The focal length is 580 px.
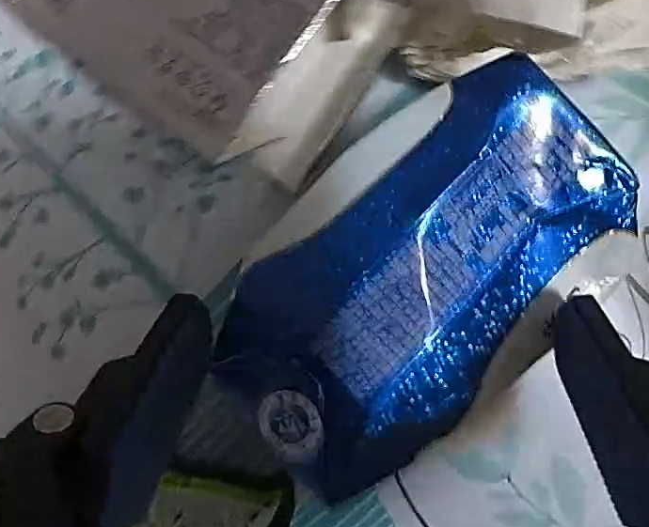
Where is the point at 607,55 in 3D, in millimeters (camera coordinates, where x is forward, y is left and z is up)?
(129, -72, 51)

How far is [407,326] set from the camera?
11.2 cm

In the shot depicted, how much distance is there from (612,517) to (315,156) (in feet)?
0.453

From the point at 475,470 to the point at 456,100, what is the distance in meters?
0.099

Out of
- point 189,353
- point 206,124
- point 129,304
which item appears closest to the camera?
point 189,353

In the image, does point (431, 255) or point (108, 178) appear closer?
point (431, 255)

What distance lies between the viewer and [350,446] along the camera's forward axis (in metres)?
0.112

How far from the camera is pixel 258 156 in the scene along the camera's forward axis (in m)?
0.156

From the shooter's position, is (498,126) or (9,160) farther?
(9,160)

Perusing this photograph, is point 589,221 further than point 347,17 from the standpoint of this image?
No

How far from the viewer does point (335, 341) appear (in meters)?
0.112

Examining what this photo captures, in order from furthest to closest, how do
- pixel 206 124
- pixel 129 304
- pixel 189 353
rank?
pixel 129 304 > pixel 206 124 > pixel 189 353

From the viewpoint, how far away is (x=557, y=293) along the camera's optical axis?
0.382 feet

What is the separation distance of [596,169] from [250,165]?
90mm

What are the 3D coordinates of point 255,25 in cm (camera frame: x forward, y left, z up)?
(13.7, 1.8, 5.9)

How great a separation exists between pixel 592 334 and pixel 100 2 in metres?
0.147

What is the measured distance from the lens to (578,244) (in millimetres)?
114

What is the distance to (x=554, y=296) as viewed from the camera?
0.381ft

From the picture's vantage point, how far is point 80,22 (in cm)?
14.1

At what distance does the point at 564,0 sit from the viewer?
3.99 inches

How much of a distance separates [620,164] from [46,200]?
0.156 m

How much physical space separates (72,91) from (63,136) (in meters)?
0.014

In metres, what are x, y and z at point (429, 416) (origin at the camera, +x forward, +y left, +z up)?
(0.113, -0.020, -0.031)
